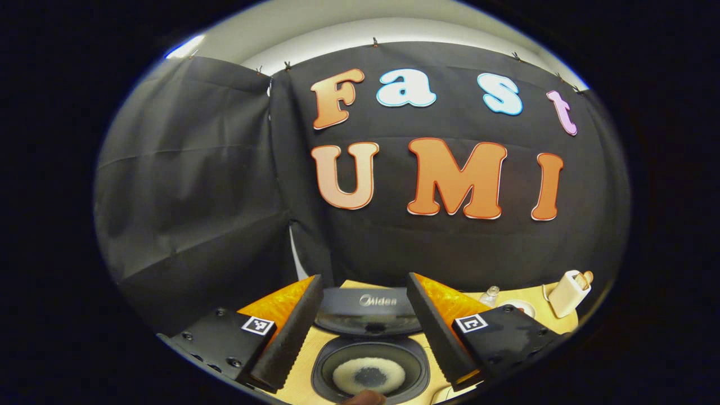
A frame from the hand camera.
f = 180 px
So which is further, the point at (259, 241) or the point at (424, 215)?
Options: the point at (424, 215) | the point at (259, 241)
the point at (259, 241)
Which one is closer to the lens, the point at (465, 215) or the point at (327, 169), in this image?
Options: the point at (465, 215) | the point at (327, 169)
the point at (465, 215)
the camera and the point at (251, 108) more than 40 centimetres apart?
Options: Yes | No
Yes
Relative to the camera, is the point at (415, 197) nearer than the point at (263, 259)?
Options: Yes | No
Yes
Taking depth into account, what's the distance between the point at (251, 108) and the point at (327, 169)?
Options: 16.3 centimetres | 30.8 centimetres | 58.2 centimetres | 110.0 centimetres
58.2 centimetres
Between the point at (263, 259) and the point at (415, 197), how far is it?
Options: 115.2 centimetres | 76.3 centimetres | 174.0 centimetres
76.3 centimetres
